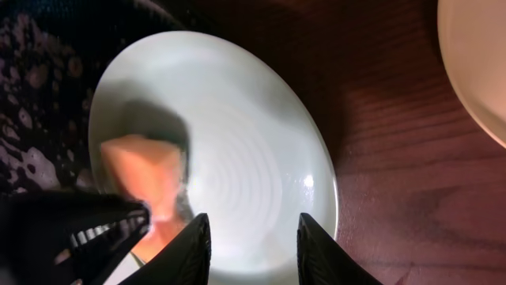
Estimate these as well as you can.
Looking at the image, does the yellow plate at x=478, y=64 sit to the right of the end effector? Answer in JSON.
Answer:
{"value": true}
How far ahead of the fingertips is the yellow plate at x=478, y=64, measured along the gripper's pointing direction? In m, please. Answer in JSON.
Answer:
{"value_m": 0.063}
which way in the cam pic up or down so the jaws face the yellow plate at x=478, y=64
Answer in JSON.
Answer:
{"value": "up"}
